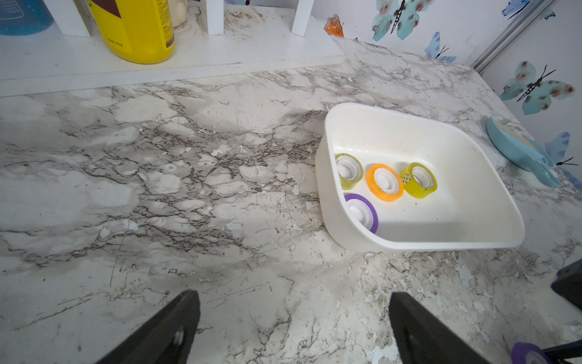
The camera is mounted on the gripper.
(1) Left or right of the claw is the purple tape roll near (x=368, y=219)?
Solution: The answer is right.
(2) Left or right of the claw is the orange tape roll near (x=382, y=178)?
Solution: The answer is right.
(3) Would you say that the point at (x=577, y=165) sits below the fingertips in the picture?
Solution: No.
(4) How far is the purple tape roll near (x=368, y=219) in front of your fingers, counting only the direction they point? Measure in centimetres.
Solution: About 13.9 cm along the axis.
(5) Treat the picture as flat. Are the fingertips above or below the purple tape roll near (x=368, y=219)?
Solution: The fingertips appear below the purple tape roll near (x=368, y=219) in the picture.
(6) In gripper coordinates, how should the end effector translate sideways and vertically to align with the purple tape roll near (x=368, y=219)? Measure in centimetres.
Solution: Aligning the claw with the purple tape roll near (x=368, y=219) in the gripper's own frame takes 9.0 cm to the right and 5.6 cm down.
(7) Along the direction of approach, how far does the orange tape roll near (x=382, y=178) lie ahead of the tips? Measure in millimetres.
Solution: The orange tape roll near (x=382, y=178) is 193 mm ahead.
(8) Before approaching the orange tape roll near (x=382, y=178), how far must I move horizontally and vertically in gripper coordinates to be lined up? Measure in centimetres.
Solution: To line the gripper up with the orange tape roll near (x=382, y=178) in its own frame, it should move 12.3 cm to the right and 3.1 cm down.
